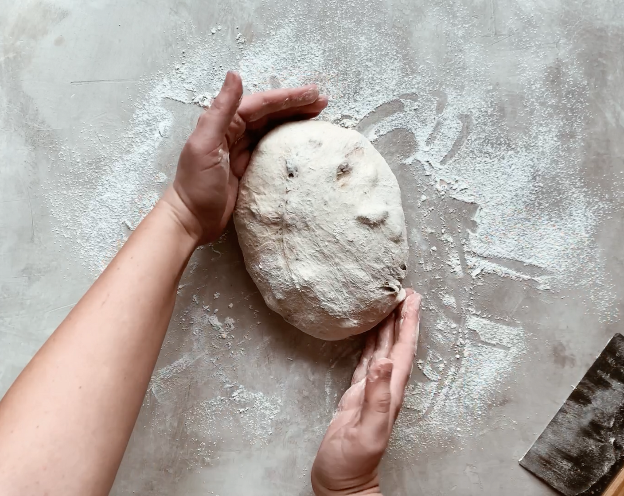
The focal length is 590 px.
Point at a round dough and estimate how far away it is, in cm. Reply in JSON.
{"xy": [322, 229], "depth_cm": 57.1}
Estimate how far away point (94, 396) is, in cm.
48.2
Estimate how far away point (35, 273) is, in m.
0.646
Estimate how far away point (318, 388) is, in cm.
64.5
